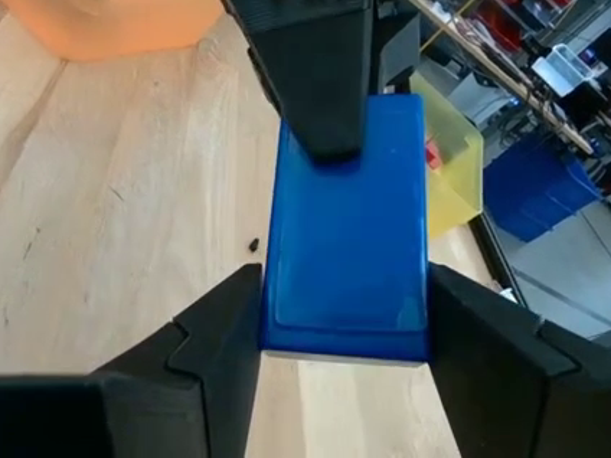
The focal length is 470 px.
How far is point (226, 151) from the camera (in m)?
0.377
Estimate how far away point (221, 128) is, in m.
0.393
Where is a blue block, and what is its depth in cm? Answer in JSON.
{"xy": [343, 298], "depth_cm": 9.4}
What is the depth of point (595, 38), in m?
4.998
